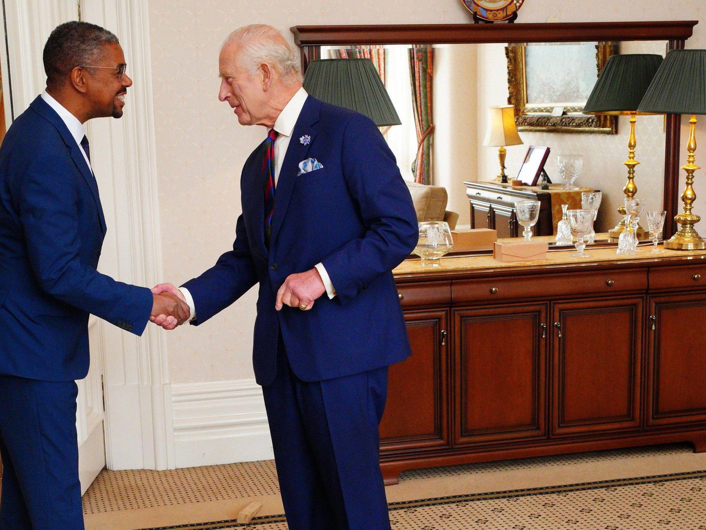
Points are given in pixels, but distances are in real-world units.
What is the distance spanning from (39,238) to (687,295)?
283cm

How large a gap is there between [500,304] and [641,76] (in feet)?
4.42

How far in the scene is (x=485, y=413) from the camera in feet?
12.2

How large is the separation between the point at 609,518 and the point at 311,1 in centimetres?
251

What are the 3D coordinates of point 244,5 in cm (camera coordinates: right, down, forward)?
(-48, -115, 379)

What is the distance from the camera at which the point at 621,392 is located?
12.5 feet

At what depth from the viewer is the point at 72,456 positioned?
235cm

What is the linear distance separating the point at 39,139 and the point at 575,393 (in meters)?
2.56

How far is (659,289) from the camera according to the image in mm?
3775

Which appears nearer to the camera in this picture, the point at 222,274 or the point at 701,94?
the point at 222,274

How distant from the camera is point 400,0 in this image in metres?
3.90

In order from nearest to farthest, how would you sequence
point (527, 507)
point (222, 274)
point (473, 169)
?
point (222, 274) < point (527, 507) < point (473, 169)

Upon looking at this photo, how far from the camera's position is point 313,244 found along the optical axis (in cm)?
221

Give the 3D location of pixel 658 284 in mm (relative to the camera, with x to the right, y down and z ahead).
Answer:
(1346, 86, 3757)

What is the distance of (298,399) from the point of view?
2.28 meters

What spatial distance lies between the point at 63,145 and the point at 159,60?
166 cm

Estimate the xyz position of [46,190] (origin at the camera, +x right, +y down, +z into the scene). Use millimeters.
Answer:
(-763, -186, 2134)

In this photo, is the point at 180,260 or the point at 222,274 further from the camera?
the point at 180,260

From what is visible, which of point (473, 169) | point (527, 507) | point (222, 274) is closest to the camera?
point (222, 274)

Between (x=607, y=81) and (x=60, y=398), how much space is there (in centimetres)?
292

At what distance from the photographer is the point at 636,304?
377 centimetres

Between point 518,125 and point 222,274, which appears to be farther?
point 518,125

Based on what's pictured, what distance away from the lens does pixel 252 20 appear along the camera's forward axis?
12.5ft
